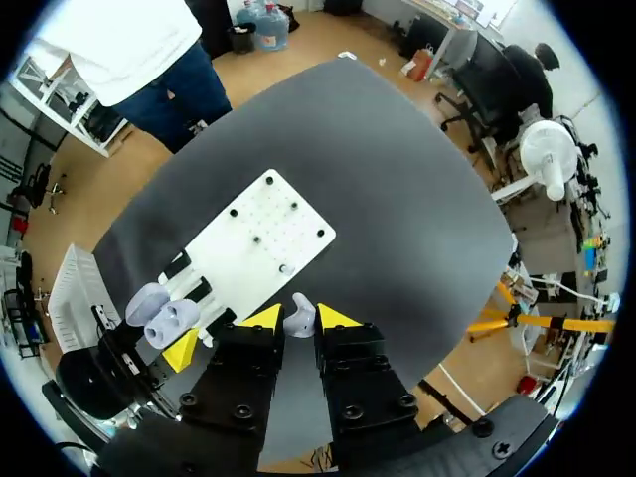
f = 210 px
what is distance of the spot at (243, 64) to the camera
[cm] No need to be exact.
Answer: 131
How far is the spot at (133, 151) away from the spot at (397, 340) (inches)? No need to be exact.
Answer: 78
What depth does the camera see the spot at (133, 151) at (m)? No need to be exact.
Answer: 1.19
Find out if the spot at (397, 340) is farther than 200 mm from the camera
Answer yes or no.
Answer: yes
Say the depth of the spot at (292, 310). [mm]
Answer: 318
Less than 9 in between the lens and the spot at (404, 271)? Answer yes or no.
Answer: no
